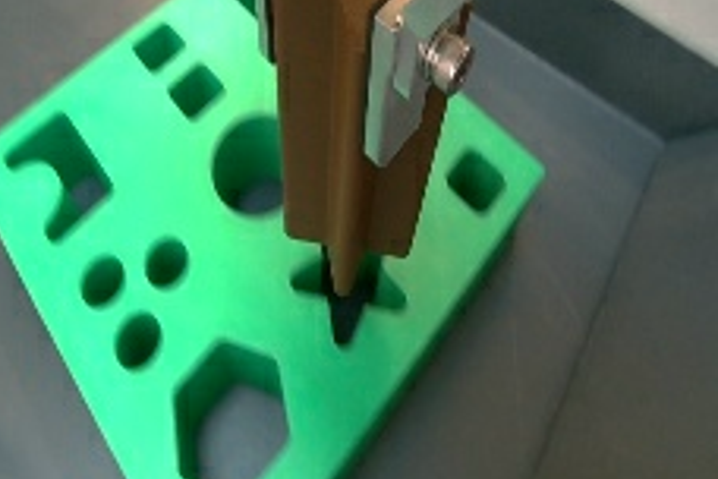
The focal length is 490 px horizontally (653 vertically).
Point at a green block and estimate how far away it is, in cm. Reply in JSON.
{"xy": [118, 200], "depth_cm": 26.4}
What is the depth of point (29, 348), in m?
0.281
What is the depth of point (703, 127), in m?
0.315
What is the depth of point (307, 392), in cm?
22.0
